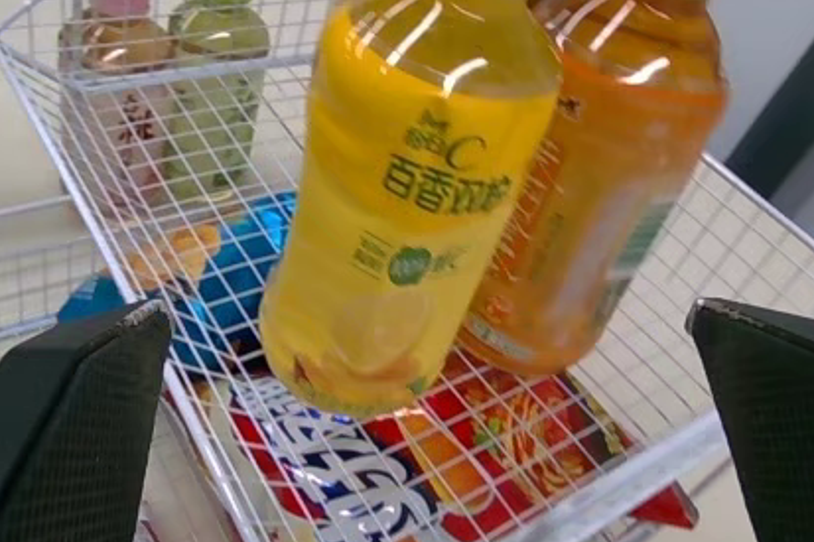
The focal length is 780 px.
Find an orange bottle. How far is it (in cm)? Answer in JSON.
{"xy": [643, 95], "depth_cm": 21.6}
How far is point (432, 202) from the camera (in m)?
0.194
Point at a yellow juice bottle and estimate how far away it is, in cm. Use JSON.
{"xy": [434, 89], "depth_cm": 17.6}
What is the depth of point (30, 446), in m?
0.063
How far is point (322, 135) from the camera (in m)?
0.196
